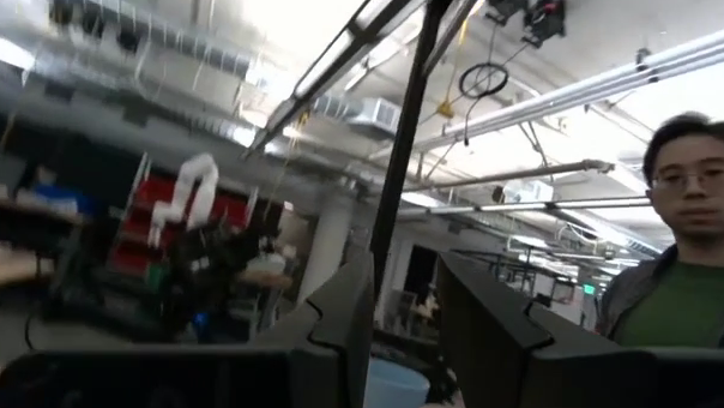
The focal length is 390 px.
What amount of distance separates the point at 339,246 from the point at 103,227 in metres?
2.767

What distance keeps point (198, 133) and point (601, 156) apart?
459.7 cm

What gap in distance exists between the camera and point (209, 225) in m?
0.696

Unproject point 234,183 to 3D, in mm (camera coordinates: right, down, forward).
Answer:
(-1628, -268, 5004)

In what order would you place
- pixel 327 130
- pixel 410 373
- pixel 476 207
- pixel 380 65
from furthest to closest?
pixel 476 207
pixel 327 130
pixel 380 65
pixel 410 373

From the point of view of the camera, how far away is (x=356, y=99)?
4.048 meters

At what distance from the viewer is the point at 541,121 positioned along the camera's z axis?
370.6 cm

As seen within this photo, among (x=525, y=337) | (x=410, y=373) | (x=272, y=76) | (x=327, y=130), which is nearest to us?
(x=525, y=337)

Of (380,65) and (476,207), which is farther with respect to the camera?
(476,207)

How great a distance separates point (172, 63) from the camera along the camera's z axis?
4.172m

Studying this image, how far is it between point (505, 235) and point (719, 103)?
3004 millimetres

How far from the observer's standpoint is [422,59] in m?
0.981

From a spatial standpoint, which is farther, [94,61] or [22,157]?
[94,61]

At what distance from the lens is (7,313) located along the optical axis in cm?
349.8

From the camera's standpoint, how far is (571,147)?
392.7 centimetres

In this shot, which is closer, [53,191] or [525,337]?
[525,337]

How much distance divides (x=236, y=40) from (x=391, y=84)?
152.8cm

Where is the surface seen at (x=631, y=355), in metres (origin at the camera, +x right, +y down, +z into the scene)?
(0.027, 0.015, 0.037)

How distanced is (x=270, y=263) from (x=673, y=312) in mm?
2264

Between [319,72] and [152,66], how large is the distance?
2.426 metres

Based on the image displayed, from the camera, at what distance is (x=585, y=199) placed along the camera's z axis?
15.245 feet

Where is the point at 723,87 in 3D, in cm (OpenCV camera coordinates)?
(253.3, -82.0, 262.0)

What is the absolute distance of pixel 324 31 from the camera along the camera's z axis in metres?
3.192
